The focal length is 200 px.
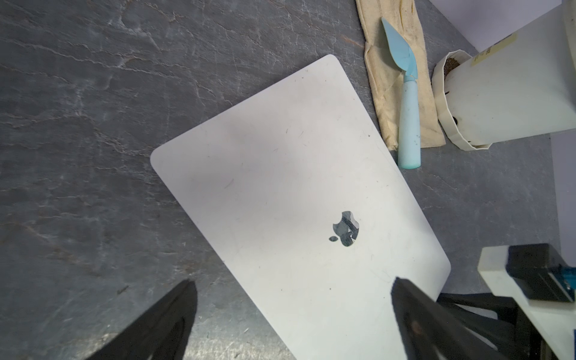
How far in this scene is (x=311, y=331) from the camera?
0.589ft

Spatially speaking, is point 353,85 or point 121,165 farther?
point 353,85

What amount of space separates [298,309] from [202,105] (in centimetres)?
18.6

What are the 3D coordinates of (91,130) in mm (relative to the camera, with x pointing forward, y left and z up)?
(141, 140, 31)

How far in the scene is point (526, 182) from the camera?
1.465ft

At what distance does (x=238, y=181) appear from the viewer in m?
0.170

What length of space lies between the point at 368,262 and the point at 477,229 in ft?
0.846

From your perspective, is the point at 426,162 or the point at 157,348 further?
the point at 426,162

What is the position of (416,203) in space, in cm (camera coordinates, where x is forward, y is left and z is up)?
(25.9, -16.1, -3.1)

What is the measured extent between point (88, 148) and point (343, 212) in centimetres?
21.4

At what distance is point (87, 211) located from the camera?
0.443ft

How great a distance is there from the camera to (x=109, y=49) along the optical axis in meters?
0.152

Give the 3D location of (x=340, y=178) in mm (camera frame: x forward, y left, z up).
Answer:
(215, -54, -1)

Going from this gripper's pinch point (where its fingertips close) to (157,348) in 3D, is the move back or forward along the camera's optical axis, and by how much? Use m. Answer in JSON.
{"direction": "back", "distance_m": 0.018}

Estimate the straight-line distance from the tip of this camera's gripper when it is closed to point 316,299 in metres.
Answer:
0.108

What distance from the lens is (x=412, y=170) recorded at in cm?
28.3

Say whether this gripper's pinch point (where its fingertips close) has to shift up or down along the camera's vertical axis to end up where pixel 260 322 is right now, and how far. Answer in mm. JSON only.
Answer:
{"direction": "down", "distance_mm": 64}

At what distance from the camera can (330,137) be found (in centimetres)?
21.7

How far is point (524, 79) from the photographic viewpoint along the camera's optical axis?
0.244 metres

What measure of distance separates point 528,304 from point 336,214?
0.154 m

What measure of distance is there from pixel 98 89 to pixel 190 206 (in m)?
0.102

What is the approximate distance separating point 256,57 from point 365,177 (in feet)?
0.543

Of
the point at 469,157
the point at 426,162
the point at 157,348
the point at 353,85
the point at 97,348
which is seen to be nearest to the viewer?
the point at 157,348

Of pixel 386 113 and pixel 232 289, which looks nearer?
pixel 232 289

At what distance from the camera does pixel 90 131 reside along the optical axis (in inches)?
5.55

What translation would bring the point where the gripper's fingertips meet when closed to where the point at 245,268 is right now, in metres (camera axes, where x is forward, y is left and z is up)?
(0.069, 0.037, -0.019)

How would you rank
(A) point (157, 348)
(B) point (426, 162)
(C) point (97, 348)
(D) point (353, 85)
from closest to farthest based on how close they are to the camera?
(A) point (157, 348) → (C) point (97, 348) → (D) point (353, 85) → (B) point (426, 162)
